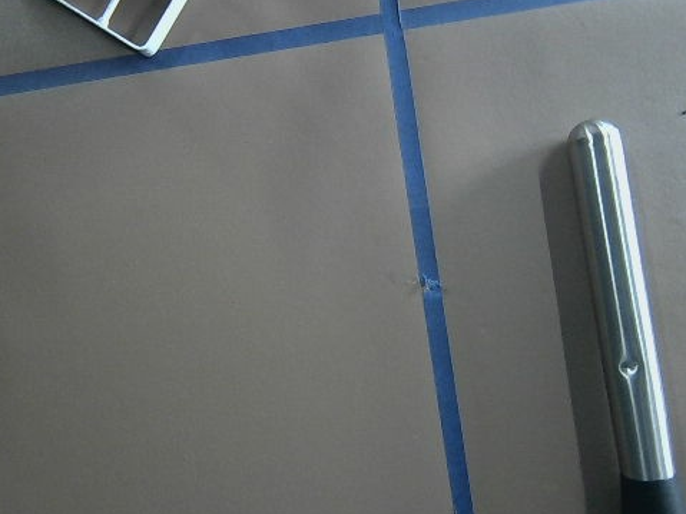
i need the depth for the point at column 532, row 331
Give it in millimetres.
That's 341 millimetres.
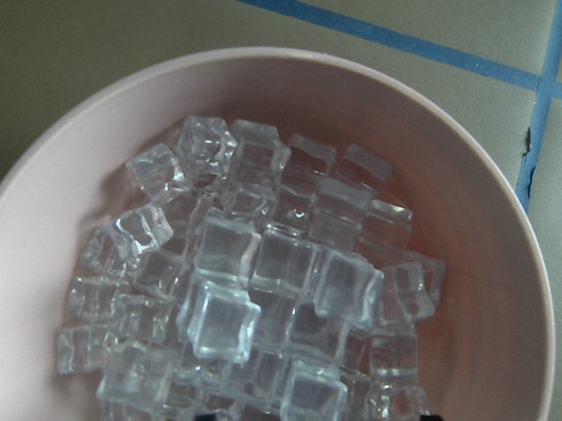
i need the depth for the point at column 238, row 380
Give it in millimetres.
That's 171 millimetres.
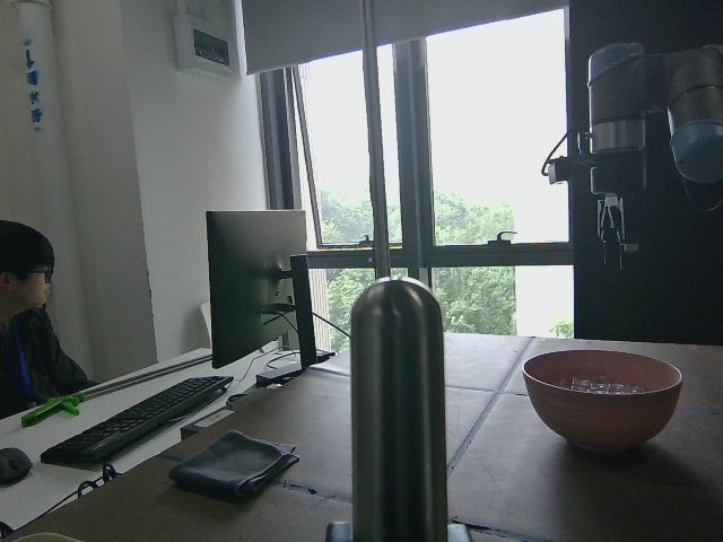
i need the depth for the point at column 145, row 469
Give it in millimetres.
That's 709 millimetres.
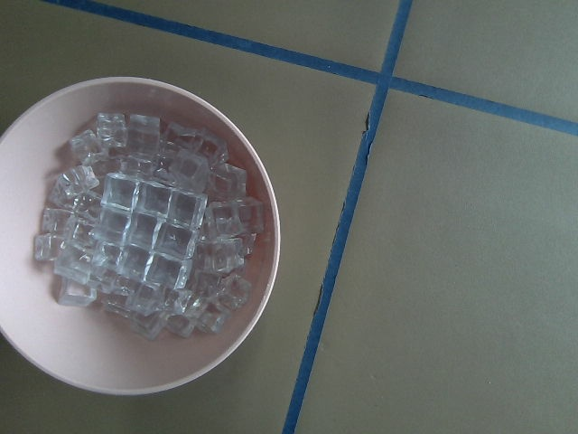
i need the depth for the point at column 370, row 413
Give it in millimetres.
That's 355 millimetres.
